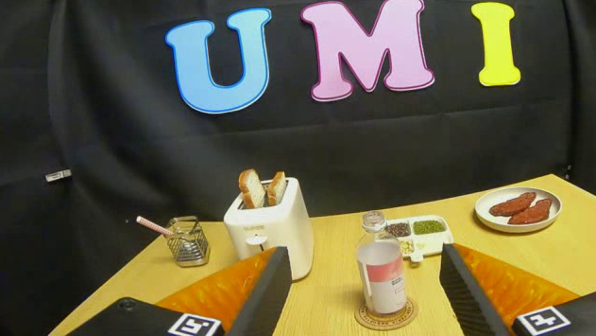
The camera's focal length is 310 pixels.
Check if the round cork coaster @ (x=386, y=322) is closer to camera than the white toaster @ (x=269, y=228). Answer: yes
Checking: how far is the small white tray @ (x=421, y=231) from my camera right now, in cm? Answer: 58.9 cm
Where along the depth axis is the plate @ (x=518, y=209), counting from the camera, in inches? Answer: 21.3 in
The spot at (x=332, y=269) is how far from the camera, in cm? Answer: 55.3 cm
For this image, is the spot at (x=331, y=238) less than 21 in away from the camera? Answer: no
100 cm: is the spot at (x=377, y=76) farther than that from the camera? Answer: no
